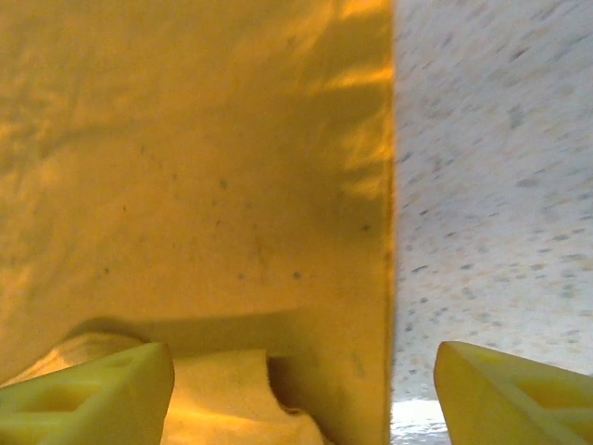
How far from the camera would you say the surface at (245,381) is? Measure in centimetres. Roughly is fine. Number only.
15

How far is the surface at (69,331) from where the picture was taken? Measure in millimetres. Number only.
210

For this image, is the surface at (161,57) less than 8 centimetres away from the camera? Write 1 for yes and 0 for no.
0

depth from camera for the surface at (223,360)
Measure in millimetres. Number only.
156

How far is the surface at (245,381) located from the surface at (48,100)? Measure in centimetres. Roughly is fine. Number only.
20

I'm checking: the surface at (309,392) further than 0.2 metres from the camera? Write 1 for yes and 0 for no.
0

